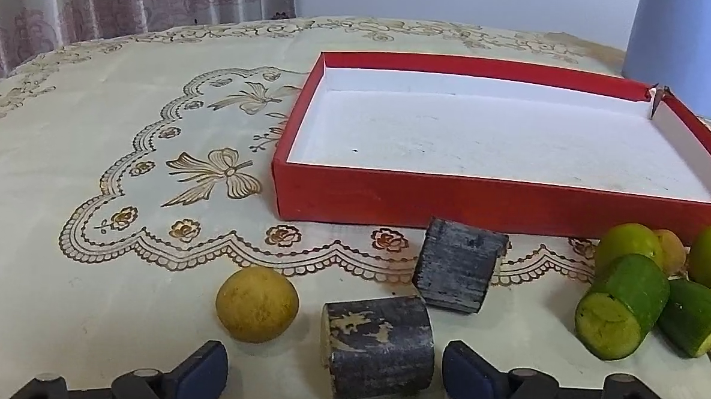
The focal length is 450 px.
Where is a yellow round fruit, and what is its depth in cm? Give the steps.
Position in the image: (257, 303)
Edges: (225, 330), (287, 279)
Size in the image = √((287 − 225)² + (330 − 279)²) = 80 px
Actual size ≈ 3.1 cm
Distance = focal length × actual size ÷ size in the image = 450 × 3.1 ÷ 80 = 17.4 cm
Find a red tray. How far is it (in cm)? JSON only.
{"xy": [489, 206], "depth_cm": 21.0}
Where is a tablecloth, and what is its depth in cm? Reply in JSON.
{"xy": [9, 227], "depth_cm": 23.6}
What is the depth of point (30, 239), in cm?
22.7
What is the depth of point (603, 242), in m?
0.185
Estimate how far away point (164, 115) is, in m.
0.348
